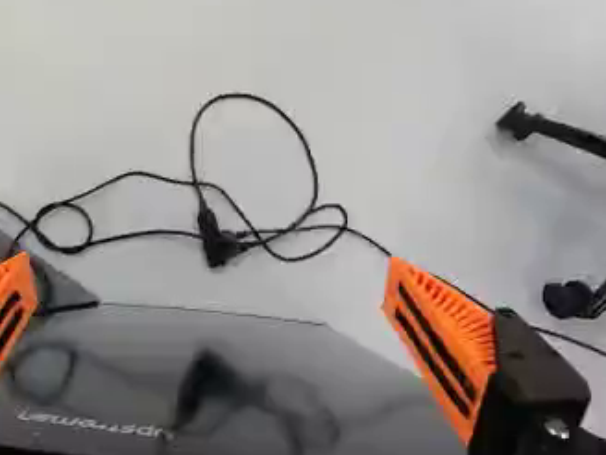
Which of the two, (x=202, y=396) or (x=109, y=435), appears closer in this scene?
(x=109, y=435)

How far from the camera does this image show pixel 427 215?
3.353 ft

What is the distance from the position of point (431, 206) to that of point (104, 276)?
28.42 inches

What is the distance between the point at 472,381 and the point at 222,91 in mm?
959

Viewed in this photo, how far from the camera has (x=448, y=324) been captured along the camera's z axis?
6.04 inches

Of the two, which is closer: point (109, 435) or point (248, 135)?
point (109, 435)

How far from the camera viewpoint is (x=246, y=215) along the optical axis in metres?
0.97

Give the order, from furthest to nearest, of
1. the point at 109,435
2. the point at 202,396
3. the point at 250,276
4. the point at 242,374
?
the point at 250,276
the point at 242,374
the point at 202,396
the point at 109,435

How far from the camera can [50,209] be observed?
2.996 ft

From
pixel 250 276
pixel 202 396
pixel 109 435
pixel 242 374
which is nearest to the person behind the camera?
pixel 109 435

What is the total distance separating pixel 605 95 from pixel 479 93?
274mm

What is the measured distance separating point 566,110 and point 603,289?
0.40 m

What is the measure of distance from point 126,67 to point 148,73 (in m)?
0.06

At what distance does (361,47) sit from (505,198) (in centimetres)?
45.8

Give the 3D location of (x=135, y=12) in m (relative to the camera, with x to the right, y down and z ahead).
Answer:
(-0.411, -0.537, 0.993)

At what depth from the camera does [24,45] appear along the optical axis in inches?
37.30

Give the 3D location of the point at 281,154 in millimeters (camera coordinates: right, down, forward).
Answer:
(-49, -166, 997)

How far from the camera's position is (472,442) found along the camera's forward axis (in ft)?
0.47

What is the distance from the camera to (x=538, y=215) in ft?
3.45

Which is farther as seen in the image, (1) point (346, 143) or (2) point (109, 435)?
(1) point (346, 143)

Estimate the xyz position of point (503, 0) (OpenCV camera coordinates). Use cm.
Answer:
(47.2, -54.4, 110.9)

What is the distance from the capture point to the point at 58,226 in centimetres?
91.2

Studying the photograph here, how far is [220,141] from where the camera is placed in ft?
3.23
